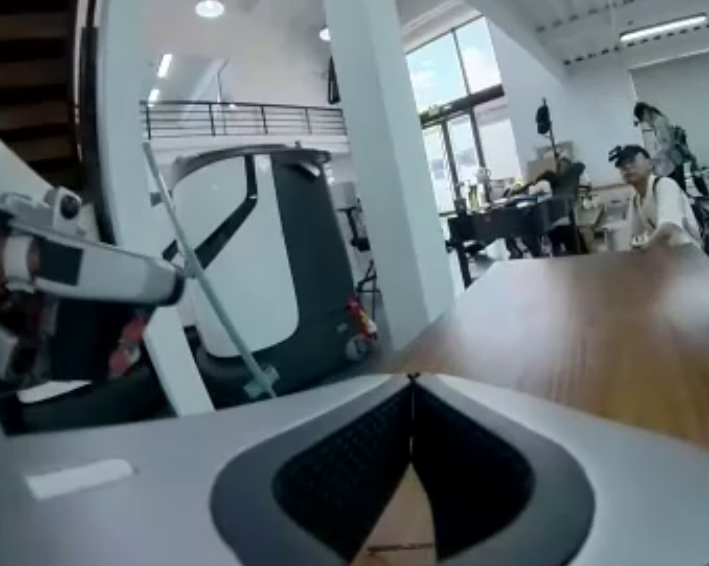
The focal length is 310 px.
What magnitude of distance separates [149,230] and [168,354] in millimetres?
335

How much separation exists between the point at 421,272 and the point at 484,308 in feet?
1.742

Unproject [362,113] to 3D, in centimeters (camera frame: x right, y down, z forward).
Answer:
(1.6, -65.3, 111.6)

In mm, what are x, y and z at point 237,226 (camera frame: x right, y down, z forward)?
(-461, -208, 1216)

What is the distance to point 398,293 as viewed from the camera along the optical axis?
1295mm

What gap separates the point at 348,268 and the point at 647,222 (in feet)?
5.395

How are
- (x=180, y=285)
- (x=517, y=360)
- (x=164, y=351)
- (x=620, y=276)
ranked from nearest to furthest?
(x=180, y=285) → (x=517, y=360) → (x=620, y=276) → (x=164, y=351)

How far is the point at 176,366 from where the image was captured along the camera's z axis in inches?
33.84

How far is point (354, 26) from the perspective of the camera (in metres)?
0.998

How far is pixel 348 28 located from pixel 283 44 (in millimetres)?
7121

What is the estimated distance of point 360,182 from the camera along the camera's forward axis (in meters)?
1.250

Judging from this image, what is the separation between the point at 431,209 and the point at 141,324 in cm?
116.0

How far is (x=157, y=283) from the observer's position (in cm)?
16.1

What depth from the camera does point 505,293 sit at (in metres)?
0.698

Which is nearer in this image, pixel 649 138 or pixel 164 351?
pixel 164 351

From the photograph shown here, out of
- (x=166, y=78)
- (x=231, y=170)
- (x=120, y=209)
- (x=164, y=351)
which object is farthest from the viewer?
(x=166, y=78)

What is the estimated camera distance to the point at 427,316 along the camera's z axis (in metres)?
1.217

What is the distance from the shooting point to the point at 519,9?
7.635 ft

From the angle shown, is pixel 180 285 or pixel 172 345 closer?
pixel 180 285

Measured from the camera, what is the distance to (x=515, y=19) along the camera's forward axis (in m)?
2.287

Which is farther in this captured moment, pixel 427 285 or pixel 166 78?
pixel 166 78

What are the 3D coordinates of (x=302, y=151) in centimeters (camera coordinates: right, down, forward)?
(-24.6, -57.3, 132.9)

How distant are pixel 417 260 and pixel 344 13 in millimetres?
1064
